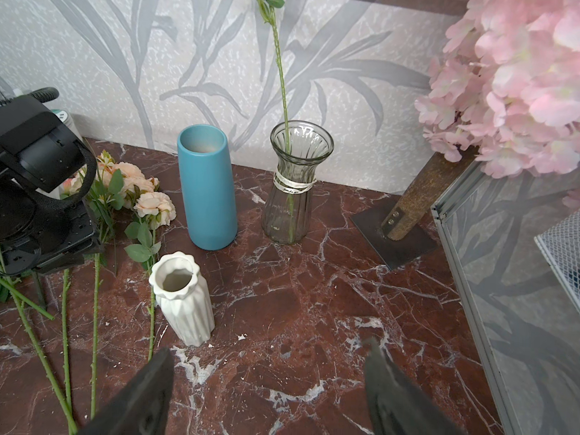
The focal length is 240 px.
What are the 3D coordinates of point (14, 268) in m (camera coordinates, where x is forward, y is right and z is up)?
(0.261, -0.329, -0.056)

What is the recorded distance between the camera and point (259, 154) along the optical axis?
650 millimetres

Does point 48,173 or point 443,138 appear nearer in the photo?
point 48,173

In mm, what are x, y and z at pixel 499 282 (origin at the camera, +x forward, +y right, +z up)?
(529, 416, -122)

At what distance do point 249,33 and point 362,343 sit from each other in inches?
22.33

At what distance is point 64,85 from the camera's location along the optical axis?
55.2 cm

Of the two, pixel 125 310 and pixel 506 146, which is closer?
pixel 506 146

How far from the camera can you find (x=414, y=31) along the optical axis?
451 millimetres

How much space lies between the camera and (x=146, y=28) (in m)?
0.465

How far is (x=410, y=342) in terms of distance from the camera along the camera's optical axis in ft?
1.461

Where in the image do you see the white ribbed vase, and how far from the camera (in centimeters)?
(184, 301), 26.4 centimeters

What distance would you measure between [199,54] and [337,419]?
656 millimetres

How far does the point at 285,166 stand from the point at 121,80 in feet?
1.541

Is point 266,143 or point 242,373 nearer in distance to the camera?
point 242,373

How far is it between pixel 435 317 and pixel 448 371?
0.278 ft

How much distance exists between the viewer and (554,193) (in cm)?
46.5

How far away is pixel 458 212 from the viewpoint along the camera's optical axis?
66.9 cm

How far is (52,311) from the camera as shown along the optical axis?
0.367 m
